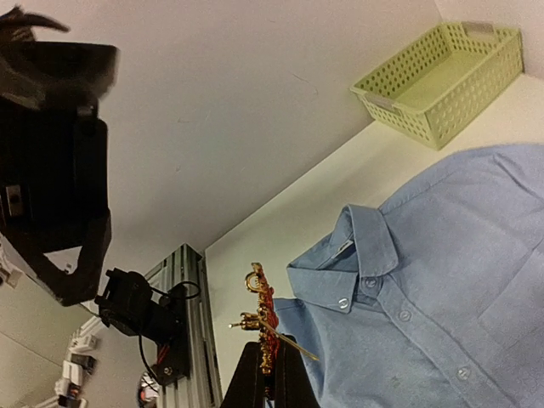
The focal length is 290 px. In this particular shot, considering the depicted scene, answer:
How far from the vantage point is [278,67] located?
1.517 ft

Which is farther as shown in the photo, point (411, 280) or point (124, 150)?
point (124, 150)

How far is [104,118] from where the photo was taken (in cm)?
43.4

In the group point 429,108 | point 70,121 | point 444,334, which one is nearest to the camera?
point 70,121

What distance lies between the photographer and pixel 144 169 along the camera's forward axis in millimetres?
497

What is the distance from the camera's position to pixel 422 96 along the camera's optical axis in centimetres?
48.1

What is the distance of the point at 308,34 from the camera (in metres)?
0.442

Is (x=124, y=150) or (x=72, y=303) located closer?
(x=72, y=303)

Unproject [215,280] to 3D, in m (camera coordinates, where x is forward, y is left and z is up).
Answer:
(0.514, 0.092, -0.137)

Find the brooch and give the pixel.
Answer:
[264, 326]

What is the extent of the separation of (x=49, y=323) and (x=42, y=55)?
60.19 inches

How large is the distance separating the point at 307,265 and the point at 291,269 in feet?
0.069

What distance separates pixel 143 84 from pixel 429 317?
1.674ft

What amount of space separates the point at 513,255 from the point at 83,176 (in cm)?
36.8

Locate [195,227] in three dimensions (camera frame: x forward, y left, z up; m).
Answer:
(0.579, 0.142, -0.046)

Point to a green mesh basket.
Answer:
[442,69]

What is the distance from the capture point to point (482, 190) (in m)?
0.288

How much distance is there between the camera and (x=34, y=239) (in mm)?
115

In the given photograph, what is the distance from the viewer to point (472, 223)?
0.276m

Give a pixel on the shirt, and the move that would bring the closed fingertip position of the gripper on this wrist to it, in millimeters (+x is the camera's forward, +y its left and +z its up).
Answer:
(425, 297), offset (170, -167, -45)
